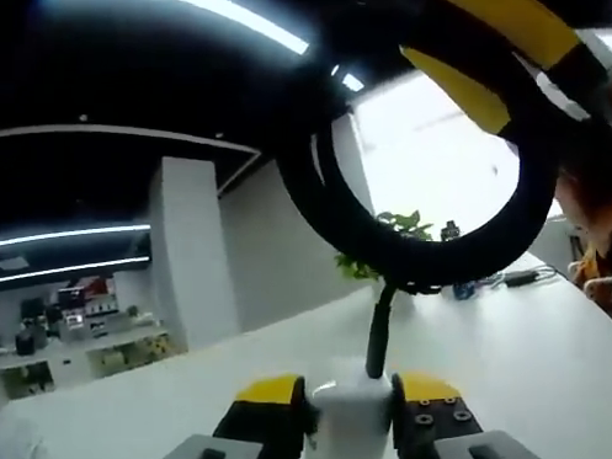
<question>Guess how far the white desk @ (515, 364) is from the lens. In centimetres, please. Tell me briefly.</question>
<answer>The estimated depth of the white desk @ (515, 364) from the camera is 22.7 centimetres.</answer>
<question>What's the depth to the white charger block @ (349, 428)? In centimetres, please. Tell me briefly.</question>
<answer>The camera sees the white charger block @ (349, 428) at a depth of 8.0 centimetres.</answer>
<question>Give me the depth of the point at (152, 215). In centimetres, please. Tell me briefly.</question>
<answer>The depth of the point at (152, 215) is 304.6 centimetres.</answer>
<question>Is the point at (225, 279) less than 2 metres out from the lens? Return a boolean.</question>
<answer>false</answer>
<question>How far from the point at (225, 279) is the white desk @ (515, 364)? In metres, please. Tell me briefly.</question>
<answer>The 3D distance between the white desk @ (515, 364) and the point at (225, 279) comes to 3.188 metres.</answer>
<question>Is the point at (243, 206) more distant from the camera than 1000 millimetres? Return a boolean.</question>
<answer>true</answer>
